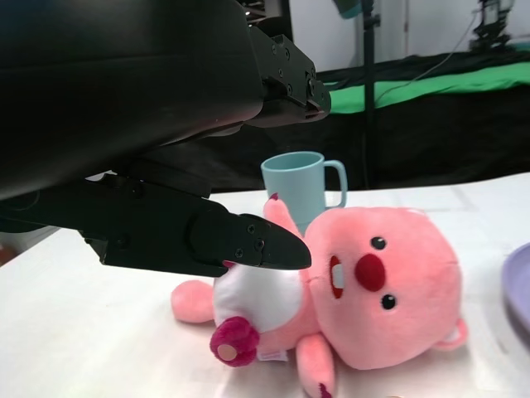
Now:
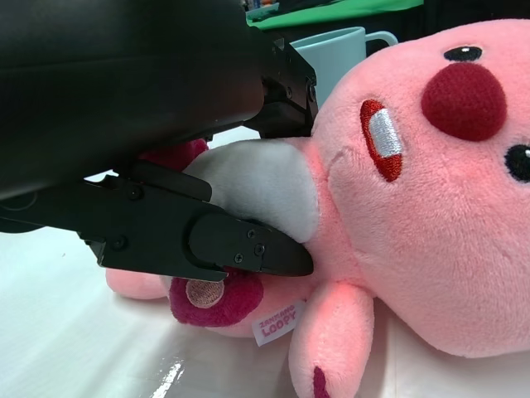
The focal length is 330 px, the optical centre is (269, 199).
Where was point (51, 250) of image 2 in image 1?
[94, 304]
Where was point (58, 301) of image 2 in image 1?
[119, 341]
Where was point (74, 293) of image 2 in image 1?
[130, 336]
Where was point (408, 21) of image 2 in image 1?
[353, 118]
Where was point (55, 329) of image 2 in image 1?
[126, 360]
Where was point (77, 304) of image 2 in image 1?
[136, 343]
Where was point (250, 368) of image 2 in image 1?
[265, 373]
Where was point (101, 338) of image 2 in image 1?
[165, 363]
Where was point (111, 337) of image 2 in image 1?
[171, 362]
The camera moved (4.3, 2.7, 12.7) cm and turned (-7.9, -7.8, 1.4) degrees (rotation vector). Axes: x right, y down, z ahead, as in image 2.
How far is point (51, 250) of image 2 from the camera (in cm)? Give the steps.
In image 1: (94, 304)
Lens distortion: small
Without the rotation = (94, 304) rotated by (7.9, 7.8, -1.4) degrees = (154, 254)
Parallax in x = 154 − 51 = 103 px
Pixels from centre = 154 − 269 = -115 px
Depth = (focal length × move right − pixels from centre × move ahead) / parallax = (330 × 4.3 − (-115) × 12.7) / 103 = (1419 − (-1460.5)) / 103 = 2879.5 / 103 = 28.0 cm
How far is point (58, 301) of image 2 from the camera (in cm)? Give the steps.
In image 1: (119, 341)
Lens distortion: small
Without the rotation = (119, 341) rotated by (7.9, 7.8, -1.4) degrees = (179, 287)
Parallax in x = 179 − 58 = 121 px
Pixels from centre = 179 − 269 = -90 px
Depth = (focal length × move right − pixels from centre × move ahead) / parallax = (330 × 4.3 − (-90) × 12.7) / 121 = (1419 − (-1143)) / 121 = 2562 / 121 = 21.2 cm
